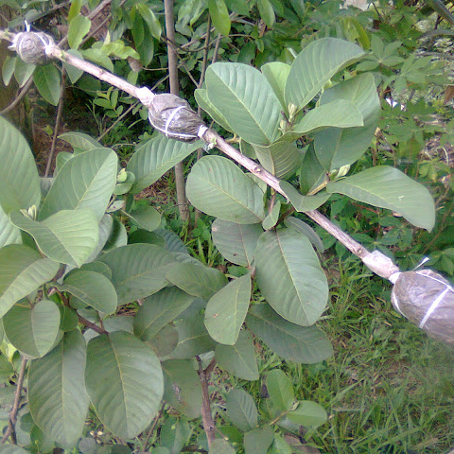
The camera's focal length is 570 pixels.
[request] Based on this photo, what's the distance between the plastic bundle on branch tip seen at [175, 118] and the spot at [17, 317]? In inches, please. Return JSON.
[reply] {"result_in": 11.2}
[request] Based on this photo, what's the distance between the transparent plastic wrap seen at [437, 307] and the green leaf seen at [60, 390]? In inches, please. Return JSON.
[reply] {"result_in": 15.6}
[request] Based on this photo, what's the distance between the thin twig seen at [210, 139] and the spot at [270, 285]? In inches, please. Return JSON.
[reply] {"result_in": 7.1}
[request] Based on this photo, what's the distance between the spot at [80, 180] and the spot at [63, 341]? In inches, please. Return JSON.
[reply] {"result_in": 7.3}
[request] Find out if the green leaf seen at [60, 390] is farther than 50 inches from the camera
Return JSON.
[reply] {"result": false}
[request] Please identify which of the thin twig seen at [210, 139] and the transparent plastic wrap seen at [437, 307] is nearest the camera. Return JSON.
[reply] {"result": "transparent plastic wrap"}
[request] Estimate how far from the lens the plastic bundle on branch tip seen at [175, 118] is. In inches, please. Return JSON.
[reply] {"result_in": 26.4}
